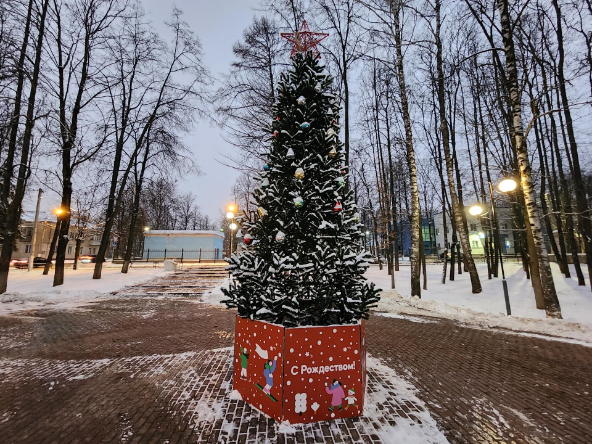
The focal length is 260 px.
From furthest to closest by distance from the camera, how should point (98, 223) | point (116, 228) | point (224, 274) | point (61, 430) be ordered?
point (116, 228)
point (98, 223)
point (224, 274)
point (61, 430)

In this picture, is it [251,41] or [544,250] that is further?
[251,41]

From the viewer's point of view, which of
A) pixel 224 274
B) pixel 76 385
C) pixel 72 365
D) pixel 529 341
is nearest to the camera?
pixel 76 385

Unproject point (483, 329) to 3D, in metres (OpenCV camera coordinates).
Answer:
(4.71, 2.70, 6.61)

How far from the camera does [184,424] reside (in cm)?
270

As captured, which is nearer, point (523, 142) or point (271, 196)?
point (271, 196)

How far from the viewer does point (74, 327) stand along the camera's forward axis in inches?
261

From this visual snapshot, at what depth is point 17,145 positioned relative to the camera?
39.9 feet

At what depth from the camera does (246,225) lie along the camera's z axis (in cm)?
353

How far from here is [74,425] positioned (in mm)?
2682

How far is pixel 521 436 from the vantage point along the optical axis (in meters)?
2.54

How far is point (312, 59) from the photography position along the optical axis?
4.04 metres

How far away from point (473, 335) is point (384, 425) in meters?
4.67

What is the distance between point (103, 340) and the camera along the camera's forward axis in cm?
552

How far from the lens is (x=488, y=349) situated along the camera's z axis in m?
5.09

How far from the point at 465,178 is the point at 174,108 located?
2051cm

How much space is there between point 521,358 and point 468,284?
9.46m

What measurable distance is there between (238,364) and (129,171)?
17045 mm

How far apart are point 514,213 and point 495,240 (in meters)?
7.08

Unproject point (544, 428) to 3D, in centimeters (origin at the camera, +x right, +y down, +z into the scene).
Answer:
(251, 208, 266)

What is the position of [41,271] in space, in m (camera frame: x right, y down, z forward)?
(-22.01, 4.24, 22.80)

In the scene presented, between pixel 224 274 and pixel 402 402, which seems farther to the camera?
pixel 224 274

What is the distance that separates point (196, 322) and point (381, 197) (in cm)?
1430
